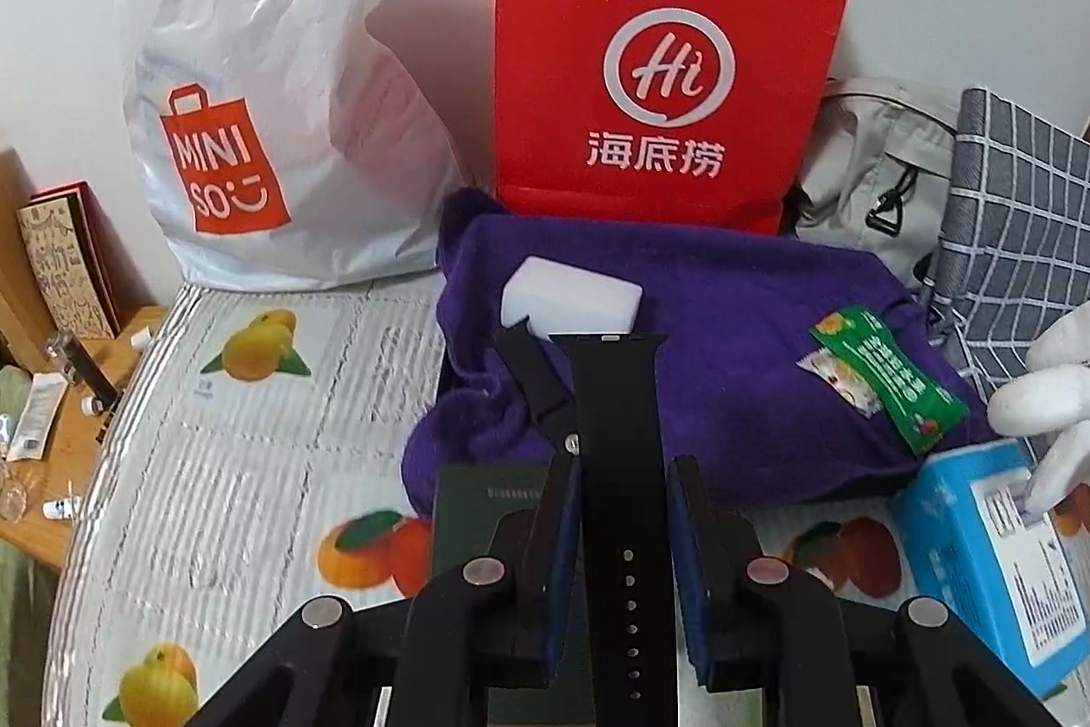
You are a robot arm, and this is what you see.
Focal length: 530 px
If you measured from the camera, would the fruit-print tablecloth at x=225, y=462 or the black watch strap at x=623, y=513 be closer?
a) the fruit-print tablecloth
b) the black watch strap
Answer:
b) the black watch strap
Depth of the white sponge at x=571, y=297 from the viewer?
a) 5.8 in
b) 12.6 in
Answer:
b) 12.6 in
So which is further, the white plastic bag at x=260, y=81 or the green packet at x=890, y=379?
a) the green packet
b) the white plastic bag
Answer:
a) the green packet
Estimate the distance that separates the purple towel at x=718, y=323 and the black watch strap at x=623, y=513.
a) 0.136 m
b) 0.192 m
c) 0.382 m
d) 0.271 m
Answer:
d) 0.271 m
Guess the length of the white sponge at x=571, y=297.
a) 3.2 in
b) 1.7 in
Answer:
a) 3.2 in
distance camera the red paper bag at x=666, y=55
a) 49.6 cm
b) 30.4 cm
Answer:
b) 30.4 cm
